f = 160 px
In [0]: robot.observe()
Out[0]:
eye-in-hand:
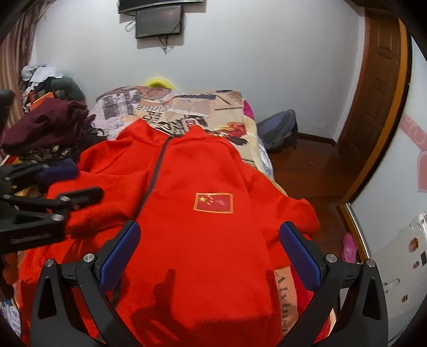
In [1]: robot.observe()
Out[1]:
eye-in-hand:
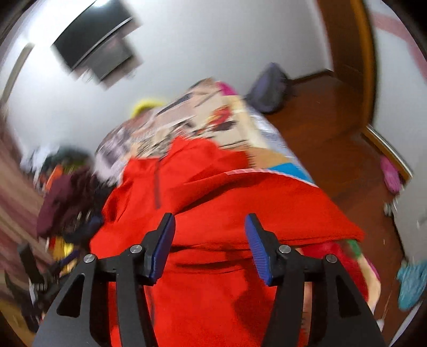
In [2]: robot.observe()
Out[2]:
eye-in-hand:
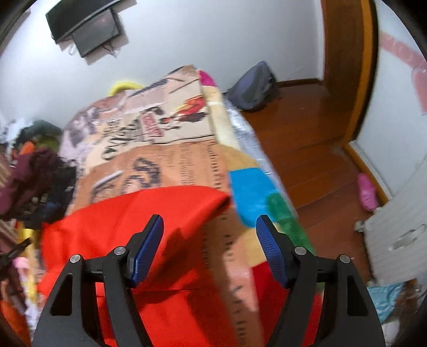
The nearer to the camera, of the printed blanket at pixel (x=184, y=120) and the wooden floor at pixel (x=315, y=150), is the printed blanket.
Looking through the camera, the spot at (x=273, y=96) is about 126.6cm away.
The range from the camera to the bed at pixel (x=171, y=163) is 28.4cm.
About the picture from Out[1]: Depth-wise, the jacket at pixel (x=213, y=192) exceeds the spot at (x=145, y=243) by 15.7cm.
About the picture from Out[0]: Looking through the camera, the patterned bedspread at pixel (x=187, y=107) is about 65.0cm away.
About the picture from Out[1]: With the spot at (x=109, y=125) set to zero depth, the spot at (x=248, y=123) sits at -82.2cm.
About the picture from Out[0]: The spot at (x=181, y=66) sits 116.5cm from the camera.
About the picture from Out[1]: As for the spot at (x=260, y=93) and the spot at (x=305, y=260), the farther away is the spot at (x=260, y=93).
